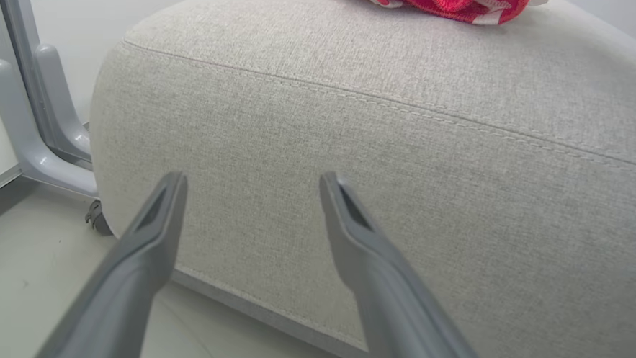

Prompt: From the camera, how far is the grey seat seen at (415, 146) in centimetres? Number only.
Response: 23.0

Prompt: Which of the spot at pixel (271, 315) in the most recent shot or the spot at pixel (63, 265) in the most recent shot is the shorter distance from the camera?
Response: spot at pixel (271, 315) in the most recent shot

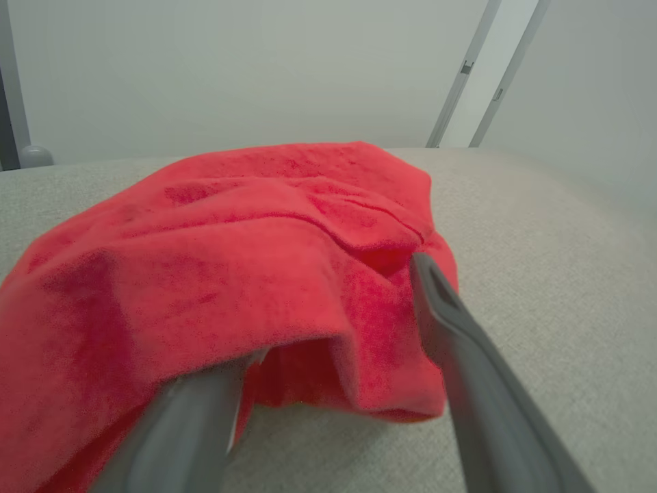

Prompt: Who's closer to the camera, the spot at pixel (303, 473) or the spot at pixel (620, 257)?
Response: spot at pixel (303, 473)

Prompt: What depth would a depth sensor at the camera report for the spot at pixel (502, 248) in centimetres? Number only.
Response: 31.0

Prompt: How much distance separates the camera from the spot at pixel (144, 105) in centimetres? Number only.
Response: 54.7

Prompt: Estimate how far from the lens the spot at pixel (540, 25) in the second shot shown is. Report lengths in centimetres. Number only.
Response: 87.9

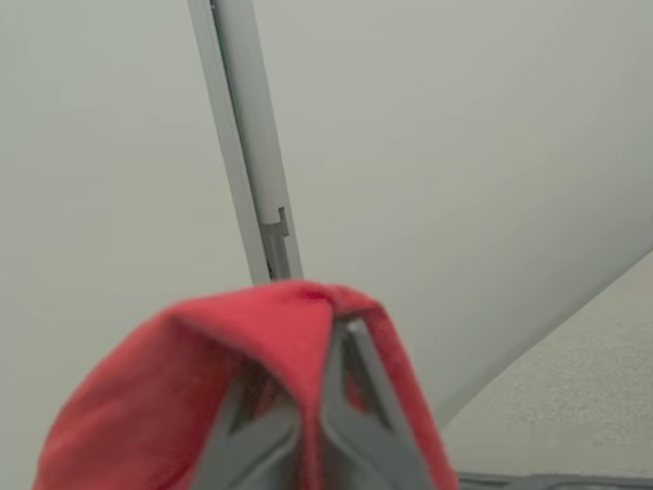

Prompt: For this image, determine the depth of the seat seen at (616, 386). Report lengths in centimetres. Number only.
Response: 55.4

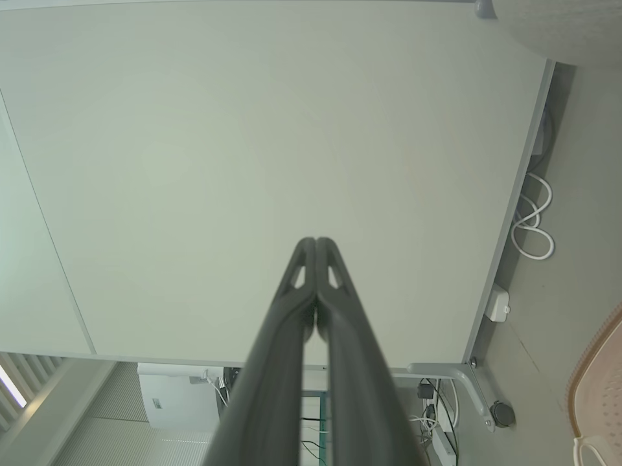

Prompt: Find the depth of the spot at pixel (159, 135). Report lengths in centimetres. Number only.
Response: 69.6

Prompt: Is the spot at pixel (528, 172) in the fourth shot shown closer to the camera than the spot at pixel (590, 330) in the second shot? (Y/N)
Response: N

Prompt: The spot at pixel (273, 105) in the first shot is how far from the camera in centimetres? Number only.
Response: 24.3

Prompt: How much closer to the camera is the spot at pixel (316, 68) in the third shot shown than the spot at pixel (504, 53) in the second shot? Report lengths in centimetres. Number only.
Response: 17.7

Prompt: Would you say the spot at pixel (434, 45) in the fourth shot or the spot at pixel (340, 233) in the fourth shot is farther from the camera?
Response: spot at pixel (340, 233) in the fourth shot

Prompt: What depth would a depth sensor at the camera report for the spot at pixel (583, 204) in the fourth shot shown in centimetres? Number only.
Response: 60.3

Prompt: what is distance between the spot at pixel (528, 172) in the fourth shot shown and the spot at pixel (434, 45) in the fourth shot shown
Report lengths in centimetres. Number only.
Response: 40.7

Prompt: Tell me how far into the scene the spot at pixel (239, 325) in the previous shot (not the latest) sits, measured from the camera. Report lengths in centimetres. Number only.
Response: 8.9

